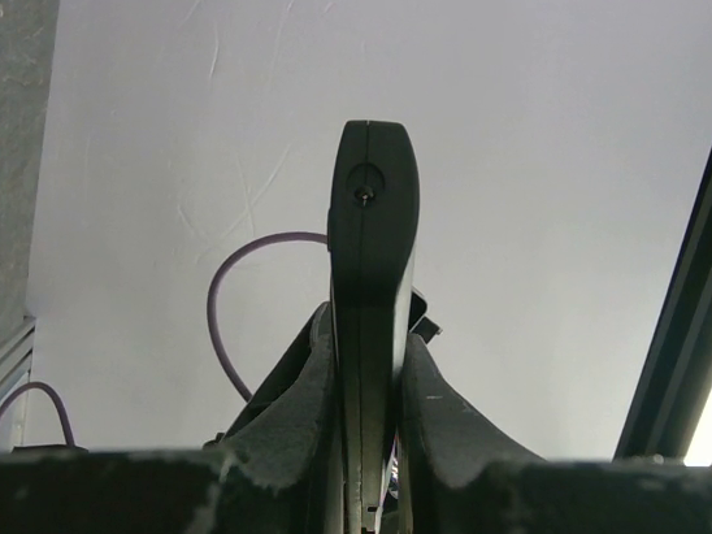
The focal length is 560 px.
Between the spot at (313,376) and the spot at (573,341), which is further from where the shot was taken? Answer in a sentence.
The spot at (573,341) sits farther back.
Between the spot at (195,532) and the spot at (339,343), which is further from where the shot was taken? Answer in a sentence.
The spot at (339,343) sits farther back.
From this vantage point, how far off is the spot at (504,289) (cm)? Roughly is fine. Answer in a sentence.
The camera is 84 centimetres from the spot at (504,289).
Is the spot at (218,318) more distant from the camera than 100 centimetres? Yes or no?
No.
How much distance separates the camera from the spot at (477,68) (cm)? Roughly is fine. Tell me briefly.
Looks like 75 centimetres.
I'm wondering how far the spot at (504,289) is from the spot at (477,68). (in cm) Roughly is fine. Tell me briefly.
About 32 centimetres.
